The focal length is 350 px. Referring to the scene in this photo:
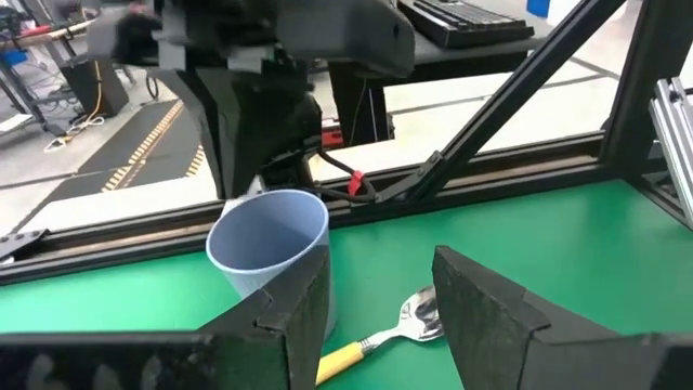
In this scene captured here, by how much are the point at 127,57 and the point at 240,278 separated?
14.1 cm

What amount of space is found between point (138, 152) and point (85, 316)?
2739mm

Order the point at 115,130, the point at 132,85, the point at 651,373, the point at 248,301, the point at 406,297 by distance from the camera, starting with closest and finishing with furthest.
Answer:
the point at 651,373 → the point at 248,301 → the point at 406,297 → the point at 115,130 → the point at 132,85

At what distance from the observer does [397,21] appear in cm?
14.3

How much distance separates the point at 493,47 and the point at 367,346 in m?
0.56

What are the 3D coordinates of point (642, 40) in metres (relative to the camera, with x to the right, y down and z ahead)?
(0.255, -0.137, 0.302)

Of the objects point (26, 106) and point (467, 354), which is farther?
point (26, 106)

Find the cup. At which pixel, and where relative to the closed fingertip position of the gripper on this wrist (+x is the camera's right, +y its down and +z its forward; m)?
(271, 244), offset (-0.070, 0.016, 0.159)

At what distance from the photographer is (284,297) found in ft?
0.23

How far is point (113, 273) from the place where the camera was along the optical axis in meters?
0.38

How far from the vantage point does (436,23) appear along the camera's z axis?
2.132 ft

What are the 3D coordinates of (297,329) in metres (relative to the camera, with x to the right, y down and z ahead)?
(-0.010, 0.025, 0.065)

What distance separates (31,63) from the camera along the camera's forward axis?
3.58m

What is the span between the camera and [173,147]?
2636 millimetres

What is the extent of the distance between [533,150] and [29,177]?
3.42m

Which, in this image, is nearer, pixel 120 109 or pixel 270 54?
pixel 270 54

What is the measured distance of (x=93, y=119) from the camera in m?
3.38

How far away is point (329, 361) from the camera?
9.80 inches
